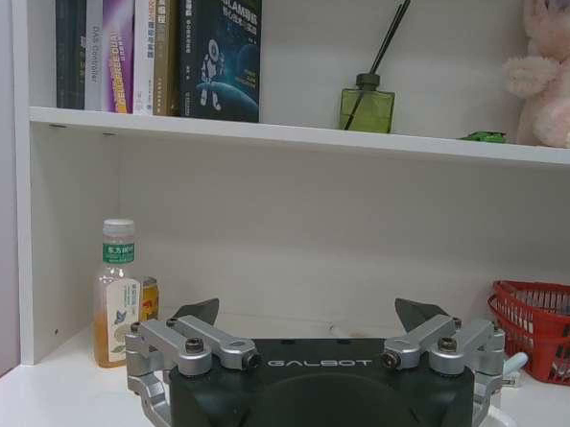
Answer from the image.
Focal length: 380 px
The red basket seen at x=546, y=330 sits 546 millimeters from the camera.
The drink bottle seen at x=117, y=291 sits 506 millimeters from the camera.
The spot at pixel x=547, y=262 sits 700 millimeters from the camera.
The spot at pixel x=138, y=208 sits 720 millimeters from the camera.
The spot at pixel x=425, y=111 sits 678 millimeters from the camera.
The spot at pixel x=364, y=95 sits 637 millimeters from the camera.
